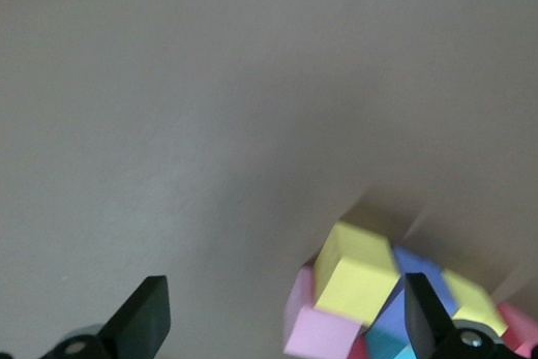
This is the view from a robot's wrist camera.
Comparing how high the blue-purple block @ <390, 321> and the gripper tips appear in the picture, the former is lower.
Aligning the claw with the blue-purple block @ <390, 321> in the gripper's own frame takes 0.09 m right and 0.15 m down.
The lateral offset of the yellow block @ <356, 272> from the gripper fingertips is 0.05 m right.
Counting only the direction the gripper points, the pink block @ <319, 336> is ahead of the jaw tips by 0.20 m.
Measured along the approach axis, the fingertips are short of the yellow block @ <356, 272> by 0.19 m.
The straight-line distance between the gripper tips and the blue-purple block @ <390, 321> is 0.27 m.
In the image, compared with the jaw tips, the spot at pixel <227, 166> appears higher.
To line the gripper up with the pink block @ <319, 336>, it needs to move 0.02 m right.
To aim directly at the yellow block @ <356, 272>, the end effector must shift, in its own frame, down.
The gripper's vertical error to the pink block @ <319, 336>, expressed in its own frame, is 0.16 m down.
